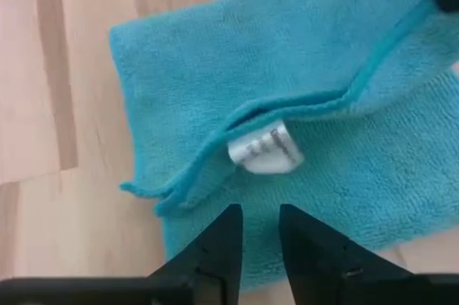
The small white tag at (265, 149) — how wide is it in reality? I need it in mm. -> About 24 mm.
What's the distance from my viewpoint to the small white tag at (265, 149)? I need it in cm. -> About 12 cm.
